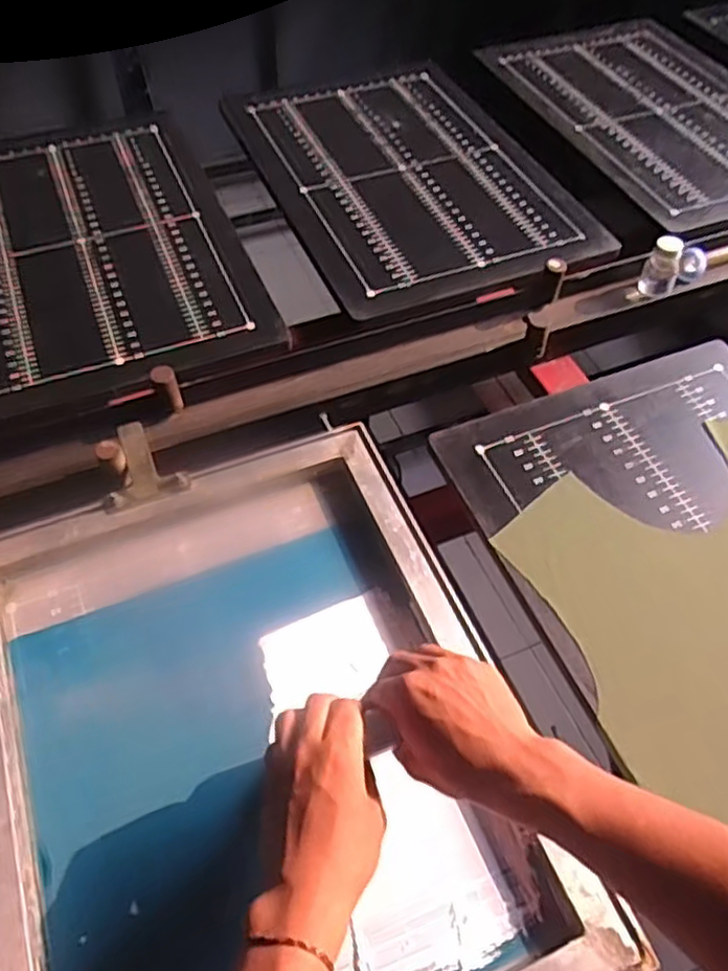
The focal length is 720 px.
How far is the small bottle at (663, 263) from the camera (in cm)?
89.1
